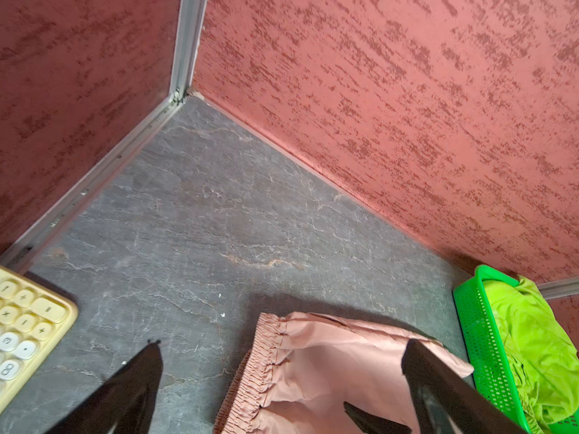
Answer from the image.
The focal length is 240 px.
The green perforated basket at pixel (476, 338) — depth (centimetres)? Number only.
61.4

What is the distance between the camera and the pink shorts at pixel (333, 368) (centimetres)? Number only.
40.2

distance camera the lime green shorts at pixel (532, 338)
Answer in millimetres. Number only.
673

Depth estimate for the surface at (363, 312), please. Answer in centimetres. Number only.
53.2

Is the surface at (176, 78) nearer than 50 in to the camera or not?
yep

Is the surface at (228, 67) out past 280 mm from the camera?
yep

